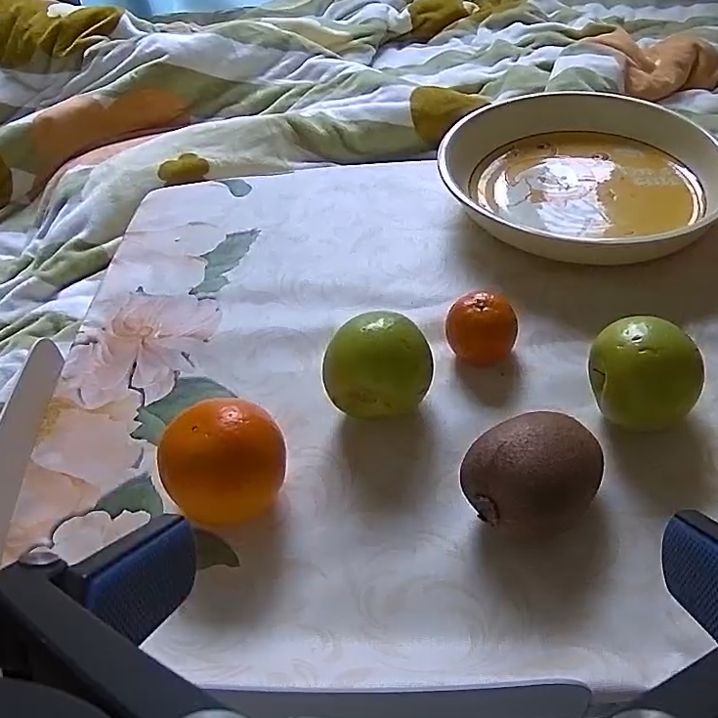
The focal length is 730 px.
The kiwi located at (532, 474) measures 6 cm across.
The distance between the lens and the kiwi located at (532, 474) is 28 cm.
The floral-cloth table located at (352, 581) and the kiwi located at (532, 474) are 9 cm apart.
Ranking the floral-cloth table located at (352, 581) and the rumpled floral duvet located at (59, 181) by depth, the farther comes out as the rumpled floral duvet.
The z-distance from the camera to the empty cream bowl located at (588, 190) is 47 cm.
